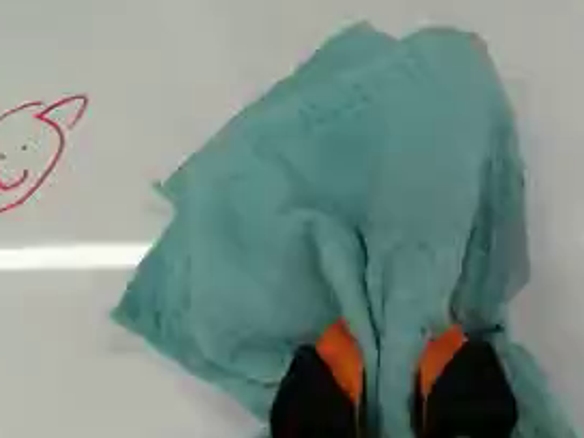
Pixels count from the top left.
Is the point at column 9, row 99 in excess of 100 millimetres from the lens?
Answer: Yes.
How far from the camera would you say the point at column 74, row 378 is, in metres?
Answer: 0.236 metres.
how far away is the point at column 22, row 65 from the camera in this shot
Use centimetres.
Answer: 32.2 centimetres.
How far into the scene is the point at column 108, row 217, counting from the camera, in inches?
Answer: 10.5 inches.
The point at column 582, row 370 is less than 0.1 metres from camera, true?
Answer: No.
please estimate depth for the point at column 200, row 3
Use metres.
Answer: 0.310 metres.
